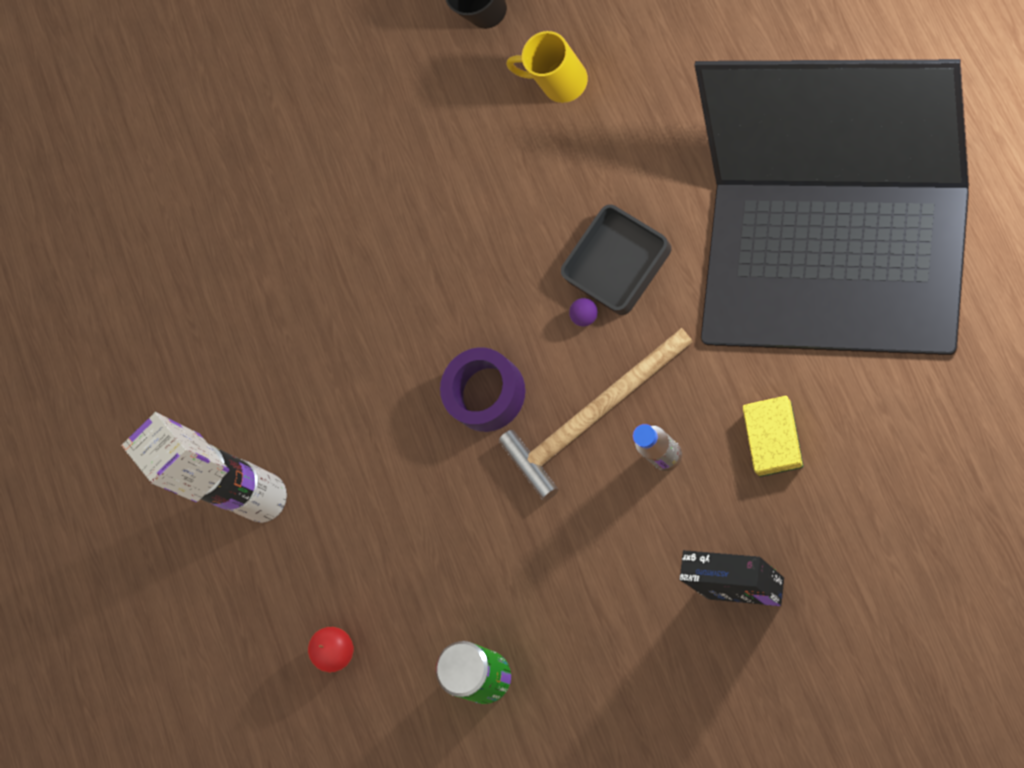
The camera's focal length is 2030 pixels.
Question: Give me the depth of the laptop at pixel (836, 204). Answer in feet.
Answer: Estimated at 9 ft.

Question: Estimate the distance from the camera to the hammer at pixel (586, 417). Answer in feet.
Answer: It's about 9 ft away.

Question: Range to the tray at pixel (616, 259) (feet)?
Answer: 10 ft.

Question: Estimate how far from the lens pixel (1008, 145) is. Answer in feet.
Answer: Its depth is about 9 ft.

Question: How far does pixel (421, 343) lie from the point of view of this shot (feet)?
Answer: I'd say 10 ft.

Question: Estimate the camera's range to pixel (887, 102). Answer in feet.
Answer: It's 9 ft away.

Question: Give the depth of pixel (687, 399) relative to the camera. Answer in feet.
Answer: Depth: 9 ft.

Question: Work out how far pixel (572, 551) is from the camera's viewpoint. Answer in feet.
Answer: That's 9 ft.

